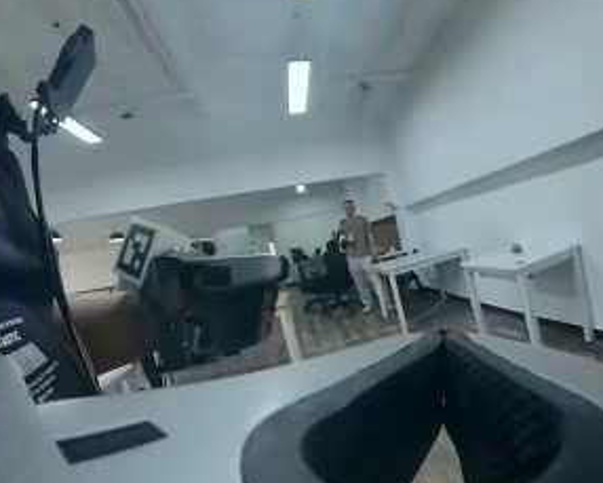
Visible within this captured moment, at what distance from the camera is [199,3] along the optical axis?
271.6cm

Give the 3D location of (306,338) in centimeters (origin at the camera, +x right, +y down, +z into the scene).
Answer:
(3.1, 133.9, 462.5)

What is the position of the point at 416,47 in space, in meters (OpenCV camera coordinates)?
(1.165, -2.235, 3.088)

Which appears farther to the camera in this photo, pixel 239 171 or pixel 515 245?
pixel 239 171

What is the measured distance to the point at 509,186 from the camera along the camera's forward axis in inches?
95.84

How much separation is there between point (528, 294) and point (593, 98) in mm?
1381

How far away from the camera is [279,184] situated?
17.423 feet

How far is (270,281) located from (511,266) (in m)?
2.048

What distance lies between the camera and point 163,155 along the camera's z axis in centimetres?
530.1

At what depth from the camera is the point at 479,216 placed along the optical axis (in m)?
3.084

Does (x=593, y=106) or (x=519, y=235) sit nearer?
(x=593, y=106)

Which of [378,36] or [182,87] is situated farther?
[182,87]

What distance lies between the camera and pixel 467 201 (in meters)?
3.276

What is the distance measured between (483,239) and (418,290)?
7.782 ft

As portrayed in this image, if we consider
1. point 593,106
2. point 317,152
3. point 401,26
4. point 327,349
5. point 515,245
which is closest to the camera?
point 593,106

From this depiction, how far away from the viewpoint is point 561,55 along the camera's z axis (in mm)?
1315

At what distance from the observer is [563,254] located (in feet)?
5.604

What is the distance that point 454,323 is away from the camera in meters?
3.328

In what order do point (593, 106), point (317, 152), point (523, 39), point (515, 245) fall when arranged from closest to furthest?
point (593, 106), point (523, 39), point (515, 245), point (317, 152)

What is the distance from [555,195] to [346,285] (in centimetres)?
400.6

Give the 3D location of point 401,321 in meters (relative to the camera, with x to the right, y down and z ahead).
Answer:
(1.087, 0.951, 3.585)

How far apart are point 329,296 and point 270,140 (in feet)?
9.687

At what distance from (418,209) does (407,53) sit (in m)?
2.485
